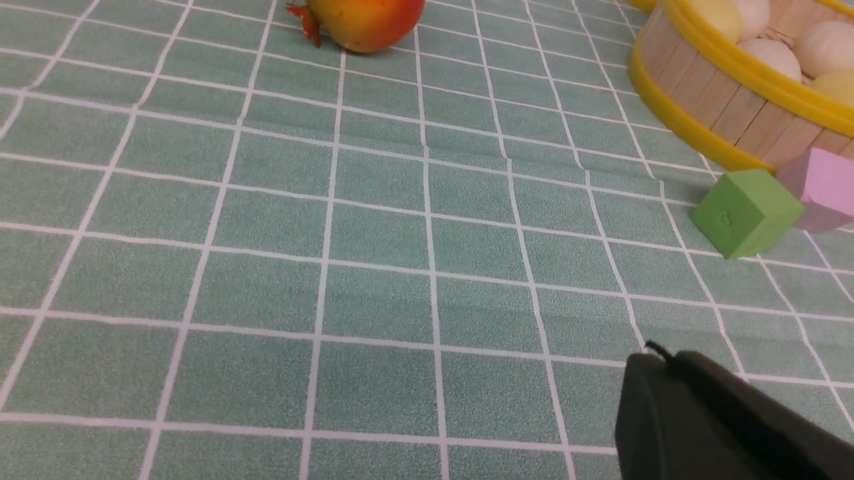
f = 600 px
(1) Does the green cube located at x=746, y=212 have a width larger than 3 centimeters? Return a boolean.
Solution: True
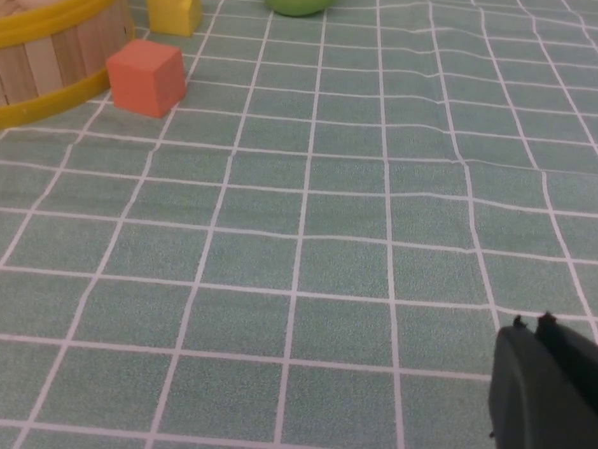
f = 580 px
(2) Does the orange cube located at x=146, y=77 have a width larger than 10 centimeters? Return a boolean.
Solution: False
